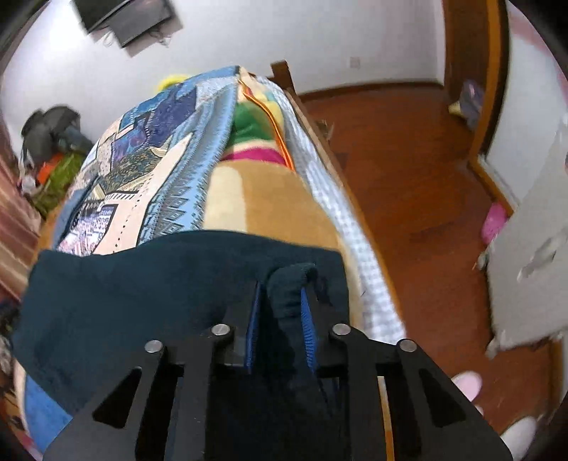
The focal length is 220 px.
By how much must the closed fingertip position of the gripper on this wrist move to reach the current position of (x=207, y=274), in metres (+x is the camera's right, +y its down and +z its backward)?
(-0.045, -0.012, -0.001)

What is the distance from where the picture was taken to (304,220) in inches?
8.37

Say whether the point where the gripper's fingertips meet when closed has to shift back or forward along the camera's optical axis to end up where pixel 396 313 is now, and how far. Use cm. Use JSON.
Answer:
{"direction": "forward", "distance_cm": 14.5}

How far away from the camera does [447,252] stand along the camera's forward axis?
661mm

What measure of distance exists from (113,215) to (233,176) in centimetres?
28.0

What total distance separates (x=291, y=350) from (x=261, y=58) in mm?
1557

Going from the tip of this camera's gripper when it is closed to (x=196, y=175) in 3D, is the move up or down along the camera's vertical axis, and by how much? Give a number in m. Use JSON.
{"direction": "up", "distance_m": 0.103}

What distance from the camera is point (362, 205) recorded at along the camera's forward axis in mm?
865

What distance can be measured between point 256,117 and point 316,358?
0.34m

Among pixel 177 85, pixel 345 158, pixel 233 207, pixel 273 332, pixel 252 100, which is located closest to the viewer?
pixel 273 332

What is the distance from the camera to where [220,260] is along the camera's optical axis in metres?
0.14

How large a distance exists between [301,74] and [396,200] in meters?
1.10

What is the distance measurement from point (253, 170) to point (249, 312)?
0.553 feet

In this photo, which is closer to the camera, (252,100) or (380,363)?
(380,363)

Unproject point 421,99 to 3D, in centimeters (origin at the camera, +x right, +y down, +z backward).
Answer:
(110.3, -104.6, -119.6)

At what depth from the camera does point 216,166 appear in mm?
226

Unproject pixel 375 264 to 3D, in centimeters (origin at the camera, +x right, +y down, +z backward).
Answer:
(15.0, 4.7, -31.9)

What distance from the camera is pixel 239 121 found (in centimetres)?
31.1

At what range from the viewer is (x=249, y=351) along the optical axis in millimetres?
68

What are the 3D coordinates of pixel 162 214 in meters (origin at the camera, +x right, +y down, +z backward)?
(-0.122, -0.022, -0.209)

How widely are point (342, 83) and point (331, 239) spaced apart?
162.9cm

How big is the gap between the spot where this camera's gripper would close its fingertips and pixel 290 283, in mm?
17

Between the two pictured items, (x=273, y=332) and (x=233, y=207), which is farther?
(x=233, y=207)

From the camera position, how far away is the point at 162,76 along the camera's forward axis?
1.02m

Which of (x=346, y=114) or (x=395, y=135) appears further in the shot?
(x=346, y=114)

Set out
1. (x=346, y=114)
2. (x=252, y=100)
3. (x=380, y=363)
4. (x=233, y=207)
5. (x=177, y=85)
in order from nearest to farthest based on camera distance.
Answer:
(x=380, y=363) → (x=233, y=207) → (x=252, y=100) → (x=177, y=85) → (x=346, y=114)

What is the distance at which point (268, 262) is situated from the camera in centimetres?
13.3
